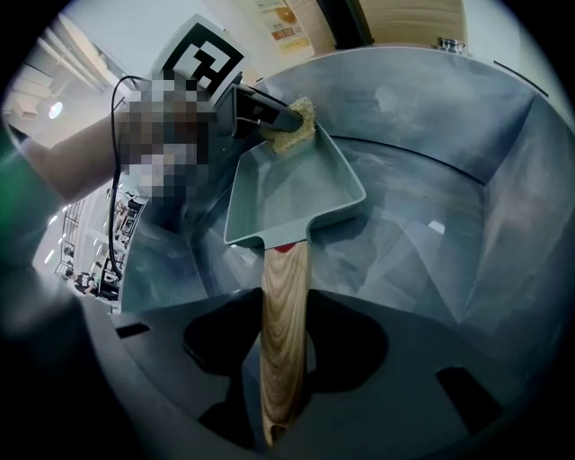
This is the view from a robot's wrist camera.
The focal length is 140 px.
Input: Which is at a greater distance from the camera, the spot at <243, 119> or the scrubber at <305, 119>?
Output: scrubber at <305, 119>
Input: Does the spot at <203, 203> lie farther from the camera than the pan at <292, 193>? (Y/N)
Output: Y
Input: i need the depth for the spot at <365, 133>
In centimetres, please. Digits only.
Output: 16.6
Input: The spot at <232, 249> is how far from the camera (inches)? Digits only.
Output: 7.7
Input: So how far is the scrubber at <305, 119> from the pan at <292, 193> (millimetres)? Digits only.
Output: 122
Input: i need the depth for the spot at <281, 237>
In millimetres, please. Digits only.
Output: 124
